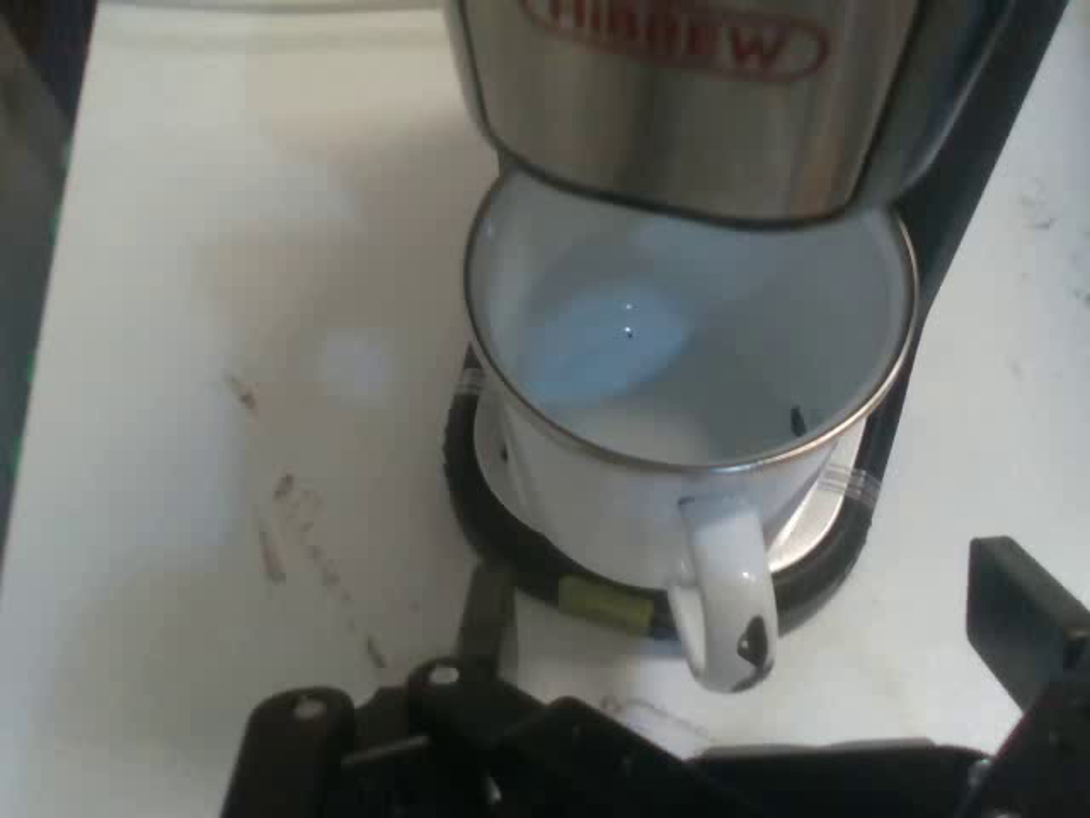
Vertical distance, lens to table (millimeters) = 263
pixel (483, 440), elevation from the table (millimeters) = 19
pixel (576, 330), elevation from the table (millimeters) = 42
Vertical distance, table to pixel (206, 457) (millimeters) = 0
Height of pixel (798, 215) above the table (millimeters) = 155
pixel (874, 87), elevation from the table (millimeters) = 177
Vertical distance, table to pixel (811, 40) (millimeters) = 184
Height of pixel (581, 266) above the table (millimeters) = 62
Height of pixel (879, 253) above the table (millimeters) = 99
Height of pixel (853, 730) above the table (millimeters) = 0
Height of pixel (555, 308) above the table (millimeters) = 53
